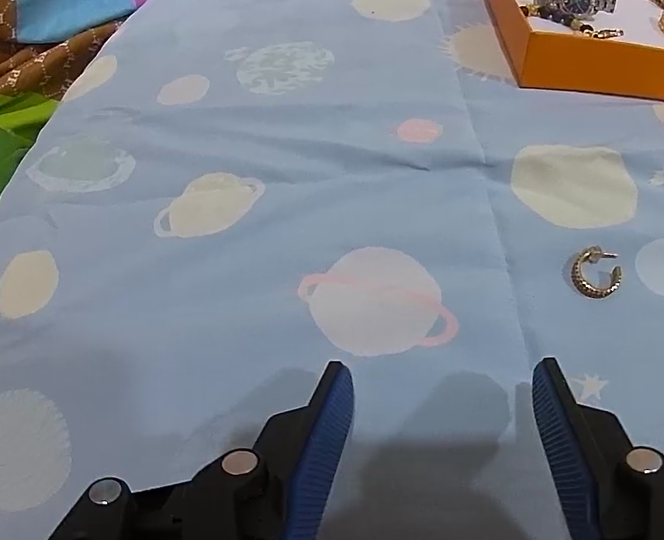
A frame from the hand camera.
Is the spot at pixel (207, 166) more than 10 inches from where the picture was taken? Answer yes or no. no
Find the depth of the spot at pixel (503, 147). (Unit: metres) 0.185 metres
